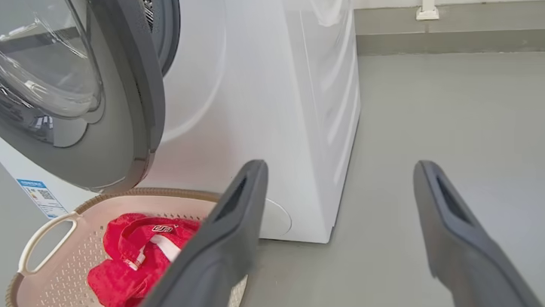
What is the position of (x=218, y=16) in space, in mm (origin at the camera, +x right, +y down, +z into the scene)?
(-63, -162, 444)

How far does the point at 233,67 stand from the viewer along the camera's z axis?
0.463 m

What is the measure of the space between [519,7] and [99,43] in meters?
1.393

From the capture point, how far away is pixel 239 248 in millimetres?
86

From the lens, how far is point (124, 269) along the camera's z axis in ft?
1.863

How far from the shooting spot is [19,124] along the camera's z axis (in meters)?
0.591

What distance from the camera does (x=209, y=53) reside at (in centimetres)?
48.3

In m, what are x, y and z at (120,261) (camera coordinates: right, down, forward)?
(-0.218, 0.156, 0.580)

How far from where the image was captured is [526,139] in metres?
0.771

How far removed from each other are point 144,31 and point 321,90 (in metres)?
0.294

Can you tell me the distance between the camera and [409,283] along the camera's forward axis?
582 mm

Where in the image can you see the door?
(35,29)

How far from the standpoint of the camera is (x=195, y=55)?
494mm

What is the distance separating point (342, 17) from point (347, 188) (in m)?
0.348

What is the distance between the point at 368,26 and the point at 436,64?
284mm

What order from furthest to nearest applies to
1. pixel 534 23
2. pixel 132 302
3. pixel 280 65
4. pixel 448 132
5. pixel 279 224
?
pixel 534 23
pixel 448 132
pixel 279 224
pixel 132 302
pixel 280 65

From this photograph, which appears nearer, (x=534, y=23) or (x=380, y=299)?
(x=380, y=299)

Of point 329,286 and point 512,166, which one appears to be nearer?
point 329,286
